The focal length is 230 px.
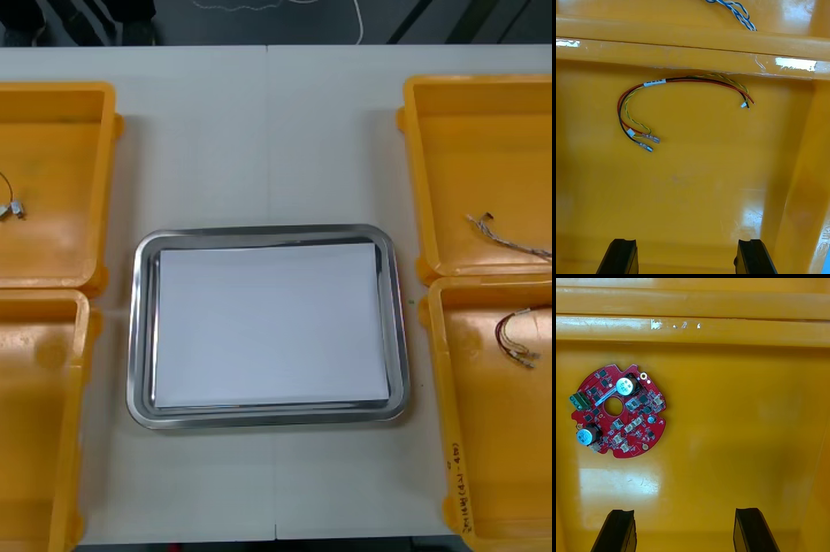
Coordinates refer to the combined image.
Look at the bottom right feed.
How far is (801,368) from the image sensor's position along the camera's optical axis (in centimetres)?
21.6

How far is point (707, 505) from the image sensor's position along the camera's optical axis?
0.882 feet

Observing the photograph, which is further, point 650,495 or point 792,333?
point 650,495

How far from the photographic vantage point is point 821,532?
25.7cm

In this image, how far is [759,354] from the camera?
21.0cm

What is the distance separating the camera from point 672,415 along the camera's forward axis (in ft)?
0.747

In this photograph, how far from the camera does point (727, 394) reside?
22.2 cm

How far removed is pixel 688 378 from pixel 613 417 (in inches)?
3.18

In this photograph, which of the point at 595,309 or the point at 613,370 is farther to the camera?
the point at 613,370

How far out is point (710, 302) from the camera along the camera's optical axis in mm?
136

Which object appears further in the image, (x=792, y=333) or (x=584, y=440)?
(x=584, y=440)

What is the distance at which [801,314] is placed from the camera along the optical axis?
140mm

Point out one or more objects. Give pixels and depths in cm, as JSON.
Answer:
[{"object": "round red circuit board", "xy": [616, 410], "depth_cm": 21.6}]

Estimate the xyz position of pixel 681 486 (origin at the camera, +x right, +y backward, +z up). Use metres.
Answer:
(-0.014, -0.258, -0.082)

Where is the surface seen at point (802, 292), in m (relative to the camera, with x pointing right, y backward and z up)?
(0.096, -0.195, 0.107)

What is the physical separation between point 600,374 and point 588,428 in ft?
0.170

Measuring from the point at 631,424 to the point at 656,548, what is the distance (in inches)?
7.14

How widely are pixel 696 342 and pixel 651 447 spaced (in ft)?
0.384
